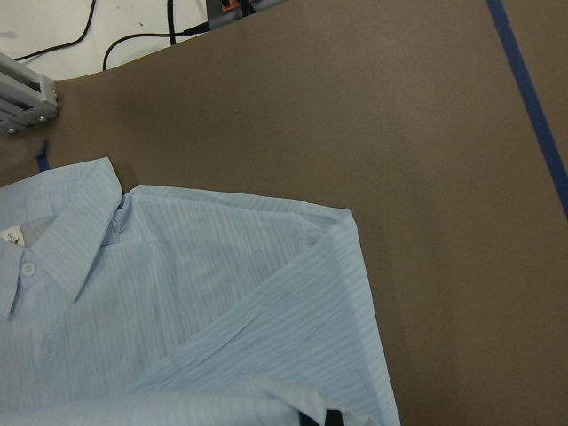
the point at (166,141) range from camera:
13.9 inches
far object the point at (189,132) vs the point at (335,371):
The point at (189,132)
larger camera distance the point at (508,191) or the point at (17,320):
The point at (17,320)
measured distance the point at (17,320) to the point at (8,173):
5.3 inches
